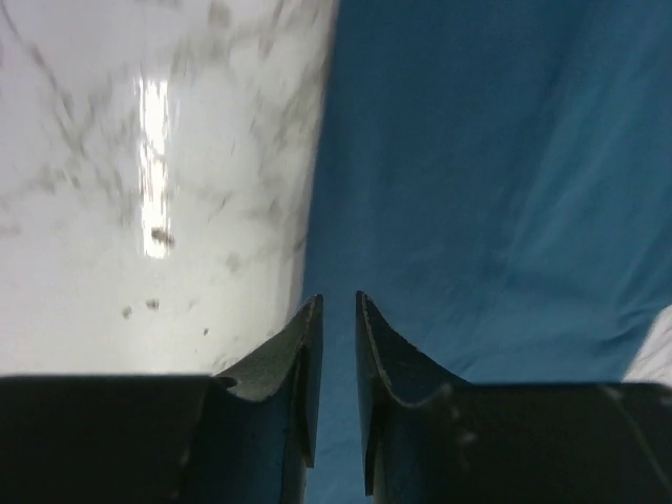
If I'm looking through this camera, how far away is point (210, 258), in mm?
Around 190 mm.
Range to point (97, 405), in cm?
Around 3.3 cm.
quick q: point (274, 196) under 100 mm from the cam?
No.
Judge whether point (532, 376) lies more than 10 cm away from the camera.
Yes.
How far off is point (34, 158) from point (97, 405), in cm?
Around 16.9 cm.
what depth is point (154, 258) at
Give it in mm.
Around 184 mm.
